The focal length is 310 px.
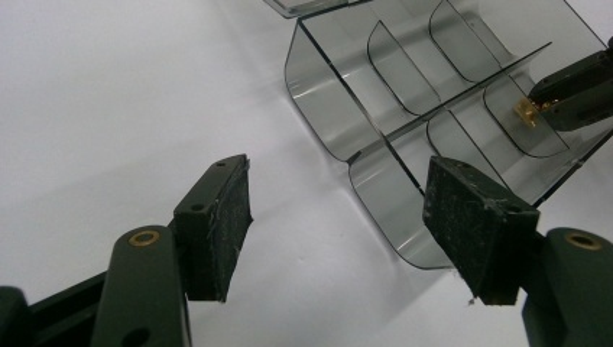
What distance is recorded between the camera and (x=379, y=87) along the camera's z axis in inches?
7.44

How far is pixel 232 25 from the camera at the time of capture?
180mm

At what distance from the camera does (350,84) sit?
0.18m

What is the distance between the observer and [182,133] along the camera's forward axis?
5.92 inches

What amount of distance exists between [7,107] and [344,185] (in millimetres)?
155

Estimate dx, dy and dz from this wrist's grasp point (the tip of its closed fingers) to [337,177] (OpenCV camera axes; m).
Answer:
(0.006, 0.000, 0.051)

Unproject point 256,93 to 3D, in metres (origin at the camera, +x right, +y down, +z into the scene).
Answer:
(-0.027, -0.043, 0.168)

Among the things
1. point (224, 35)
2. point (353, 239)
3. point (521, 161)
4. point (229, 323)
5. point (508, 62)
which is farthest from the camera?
point (508, 62)

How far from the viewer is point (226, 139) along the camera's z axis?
0.15m

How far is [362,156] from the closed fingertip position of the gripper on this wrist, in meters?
0.03

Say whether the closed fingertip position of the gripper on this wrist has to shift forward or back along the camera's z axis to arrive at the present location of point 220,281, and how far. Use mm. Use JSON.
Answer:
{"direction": "back", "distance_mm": 37}

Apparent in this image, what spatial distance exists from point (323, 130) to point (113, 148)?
3.84 inches

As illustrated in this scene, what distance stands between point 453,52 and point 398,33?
0.149ft

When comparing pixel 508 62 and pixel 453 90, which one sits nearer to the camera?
pixel 453 90

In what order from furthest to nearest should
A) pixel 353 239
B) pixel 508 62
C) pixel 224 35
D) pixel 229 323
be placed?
pixel 508 62 > pixel 224 35 > pixel 353 239 > pixel 229 323

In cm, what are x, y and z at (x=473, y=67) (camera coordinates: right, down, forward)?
(11.6, -7.4, 21.7)

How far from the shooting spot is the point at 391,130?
0.591 ft

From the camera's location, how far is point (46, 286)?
117 millimetres

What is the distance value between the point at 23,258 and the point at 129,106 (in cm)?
7.4

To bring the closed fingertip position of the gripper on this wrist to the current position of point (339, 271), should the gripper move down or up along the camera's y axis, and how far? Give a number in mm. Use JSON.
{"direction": "down", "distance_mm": 43}

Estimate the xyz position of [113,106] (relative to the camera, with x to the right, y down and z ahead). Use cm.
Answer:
(-9.1, -3.2, 14.6)

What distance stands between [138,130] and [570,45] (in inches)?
10.44

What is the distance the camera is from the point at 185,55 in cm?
16.5

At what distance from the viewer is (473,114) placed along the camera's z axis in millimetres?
202

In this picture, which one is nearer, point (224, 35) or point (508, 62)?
point (224, 35)

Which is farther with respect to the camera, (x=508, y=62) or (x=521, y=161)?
(x=508, y=62)

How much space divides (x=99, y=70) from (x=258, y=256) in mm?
118
